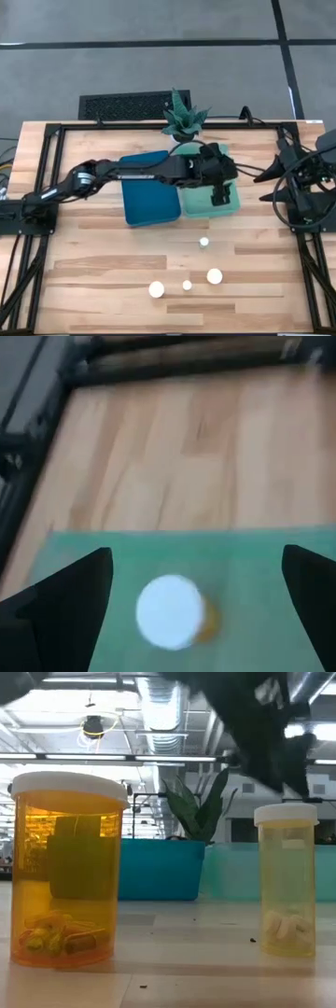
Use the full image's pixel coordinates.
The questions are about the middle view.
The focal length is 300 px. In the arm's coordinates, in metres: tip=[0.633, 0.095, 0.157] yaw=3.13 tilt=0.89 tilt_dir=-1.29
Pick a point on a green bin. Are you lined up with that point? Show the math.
Green bin: pixel (240, 560)
Where the gripper would land, going straight down: (246, 618)
Offset right in the image ≈ 0.000 m
Offset up in the image ≈ 0.046 m
Image right, in the arm's axes = (cos(yaw), sin(yaw)) = (cos(3.13), sin(3.13)) = (-1.000, 0.012)
Image up, in the arm's axes = (-sin(yaw), cos(yaw)) = (-0.012, -1.000)
Move = offset right * image right + offset up * image up = 0.000 * (-1.000, 0.012) + 0.046 * (-0.012, -1.000) = (-0.001, -0.046) m
Target = tip + move = (0.633, 0.095) + (-0.001, -0.046) = (0.632, 0.049) m
Distance to move = sqrt((-0.001)^2 + (-0.046)^2) = 0.046 m
Lined up (within 0.02 m)? 0.046 >= 0.02, so no
